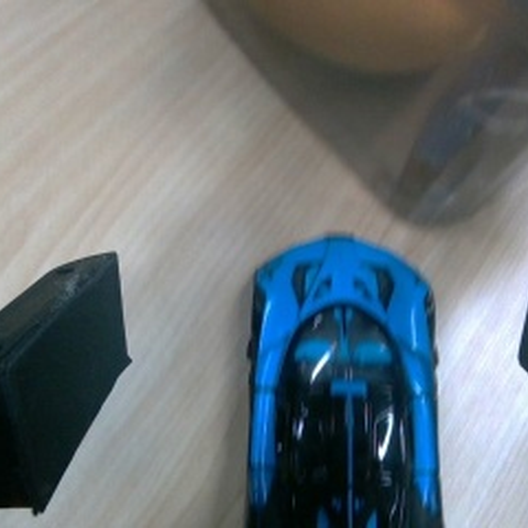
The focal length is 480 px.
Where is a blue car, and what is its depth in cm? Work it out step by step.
Position in the image: (342, 456)
Endpoints: (251, 381), (434, 381)
Span in the image = 434 - 251 = 183 px
Real span ≈ 6.2 cm
Distance = focal length * real span / span in the image = 480 * 6.2 / 183 = 16.3 cm
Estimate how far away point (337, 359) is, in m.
0.163
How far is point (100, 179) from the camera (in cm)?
22.0
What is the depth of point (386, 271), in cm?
17.9
